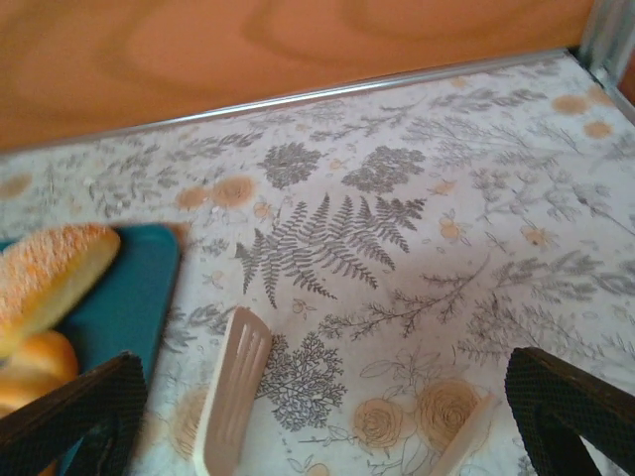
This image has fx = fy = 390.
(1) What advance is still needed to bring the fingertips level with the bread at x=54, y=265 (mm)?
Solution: 154 mm
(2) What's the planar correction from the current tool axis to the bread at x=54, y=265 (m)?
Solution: 0.183 m to the left, 0.060 m down
